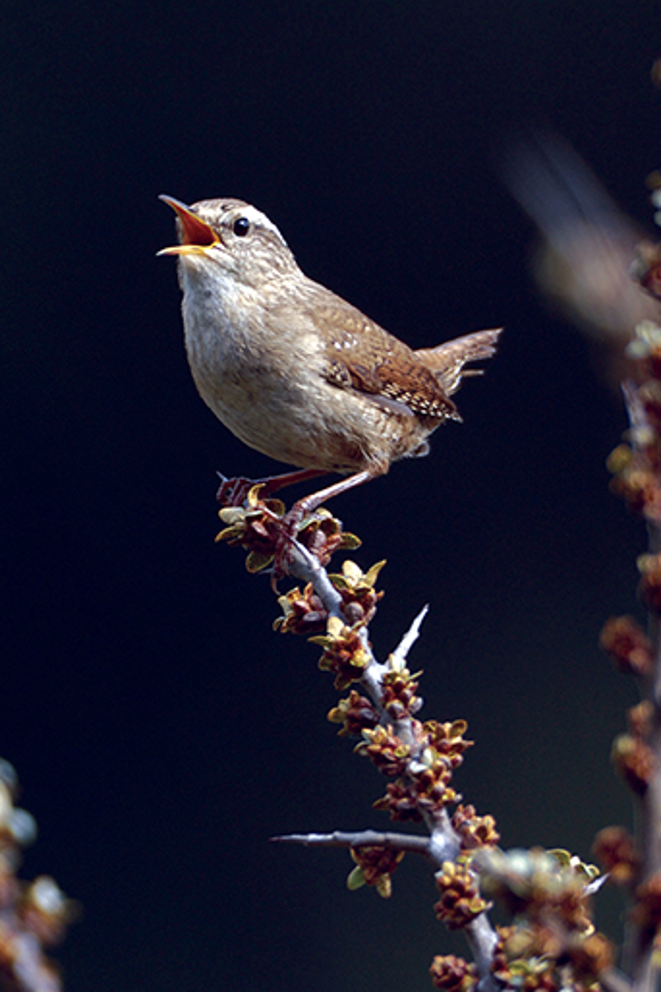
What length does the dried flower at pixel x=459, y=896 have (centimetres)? That's around 1.5 cm.
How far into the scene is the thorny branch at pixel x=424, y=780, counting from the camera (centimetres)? Estimated at 40.6 cm.
